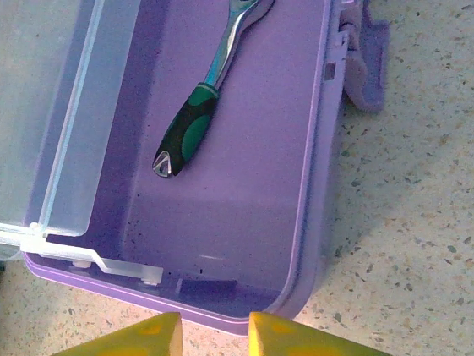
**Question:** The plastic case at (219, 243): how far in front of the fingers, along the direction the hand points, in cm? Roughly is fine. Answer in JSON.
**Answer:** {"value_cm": 10}

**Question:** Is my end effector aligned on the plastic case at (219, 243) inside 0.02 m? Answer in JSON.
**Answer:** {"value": false}

